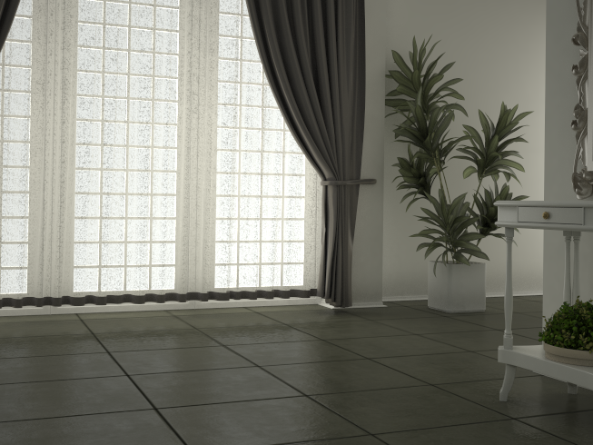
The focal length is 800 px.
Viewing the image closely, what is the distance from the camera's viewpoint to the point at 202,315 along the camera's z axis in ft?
18.2

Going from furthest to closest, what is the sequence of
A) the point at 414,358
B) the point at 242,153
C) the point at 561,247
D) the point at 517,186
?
the point at 517,186 → the point at 242,153 → the point at 414,358 → the point at 561,247

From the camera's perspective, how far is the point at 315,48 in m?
5.64

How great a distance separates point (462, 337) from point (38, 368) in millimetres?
2388

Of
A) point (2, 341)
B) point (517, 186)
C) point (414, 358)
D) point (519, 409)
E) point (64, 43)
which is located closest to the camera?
point (519, 409)

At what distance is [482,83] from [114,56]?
3173 mm

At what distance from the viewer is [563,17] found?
11.9 ft

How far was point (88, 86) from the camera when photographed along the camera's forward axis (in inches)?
206

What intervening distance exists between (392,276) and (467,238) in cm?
96

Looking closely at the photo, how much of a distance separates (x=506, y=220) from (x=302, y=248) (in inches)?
109

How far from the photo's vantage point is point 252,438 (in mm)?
2694

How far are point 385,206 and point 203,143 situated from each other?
66.4 inches

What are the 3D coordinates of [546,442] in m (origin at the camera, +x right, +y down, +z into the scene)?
(0.83, 0.73, 2.66)

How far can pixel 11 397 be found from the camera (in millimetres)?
3221

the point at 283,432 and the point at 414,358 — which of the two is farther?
the point at 414,358

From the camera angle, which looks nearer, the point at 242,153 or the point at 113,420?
the point at 113,420

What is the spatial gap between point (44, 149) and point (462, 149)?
3.15 meters

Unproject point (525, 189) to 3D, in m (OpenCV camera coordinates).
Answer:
(2.01, -0.29, 6.98)

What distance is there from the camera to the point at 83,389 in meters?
3.37

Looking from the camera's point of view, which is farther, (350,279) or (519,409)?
(350,279)

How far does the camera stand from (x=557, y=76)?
3.66 m

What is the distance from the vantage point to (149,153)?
5372mm

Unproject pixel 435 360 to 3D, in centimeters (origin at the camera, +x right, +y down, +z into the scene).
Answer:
(70, 69, 403)
